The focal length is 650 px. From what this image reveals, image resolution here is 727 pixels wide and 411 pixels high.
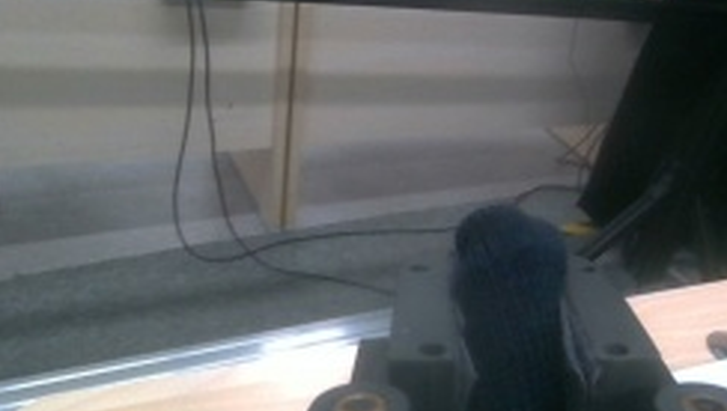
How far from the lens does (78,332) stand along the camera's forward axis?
132.0 cm

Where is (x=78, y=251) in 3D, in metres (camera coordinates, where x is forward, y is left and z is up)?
(1.517, 0.628, -0.108)

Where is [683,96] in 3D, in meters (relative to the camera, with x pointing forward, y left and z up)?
(1.439, -0.738, 0.251)

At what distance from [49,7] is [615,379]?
1307 millimetres

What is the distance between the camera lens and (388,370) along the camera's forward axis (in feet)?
0.257

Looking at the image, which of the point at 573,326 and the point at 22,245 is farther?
the point at 22,245

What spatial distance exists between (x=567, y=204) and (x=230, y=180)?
3.321 ft

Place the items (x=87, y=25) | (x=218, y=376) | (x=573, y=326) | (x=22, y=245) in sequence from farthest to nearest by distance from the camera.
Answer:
(x=22, y=245), (x=87, y=25), (x=218, y=376), (x=573, y=326)

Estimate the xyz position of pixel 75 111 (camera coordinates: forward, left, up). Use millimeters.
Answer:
(1313, 538, 173)

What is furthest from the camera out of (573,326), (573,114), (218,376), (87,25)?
(573,114)

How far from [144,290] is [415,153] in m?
1.003

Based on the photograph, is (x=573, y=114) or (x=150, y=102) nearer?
(x=150, y=102)

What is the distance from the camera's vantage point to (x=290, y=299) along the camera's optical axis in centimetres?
147.1

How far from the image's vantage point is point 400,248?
1.690 meters

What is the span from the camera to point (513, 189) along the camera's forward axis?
2020 millimetres

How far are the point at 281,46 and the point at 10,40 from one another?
0.483 meters

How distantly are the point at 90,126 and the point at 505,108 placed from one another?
1.002 meters

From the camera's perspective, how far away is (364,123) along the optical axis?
63.36 inches

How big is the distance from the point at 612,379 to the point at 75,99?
1.365 m

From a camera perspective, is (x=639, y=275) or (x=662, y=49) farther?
(x=639, y=275)

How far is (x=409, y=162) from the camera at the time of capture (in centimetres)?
207.3

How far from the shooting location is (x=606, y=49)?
5.689 feet

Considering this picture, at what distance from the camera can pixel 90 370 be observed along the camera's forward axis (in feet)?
3.976
